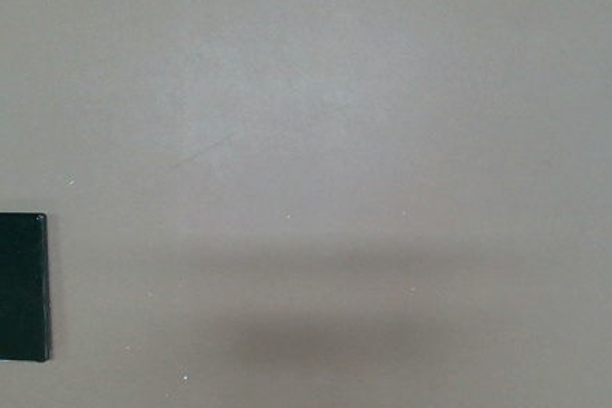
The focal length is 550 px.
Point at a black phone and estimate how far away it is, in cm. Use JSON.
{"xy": [10, 238], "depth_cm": 55.3}
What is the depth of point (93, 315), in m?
0.572
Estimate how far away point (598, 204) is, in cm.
54.7
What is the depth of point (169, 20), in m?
0.530
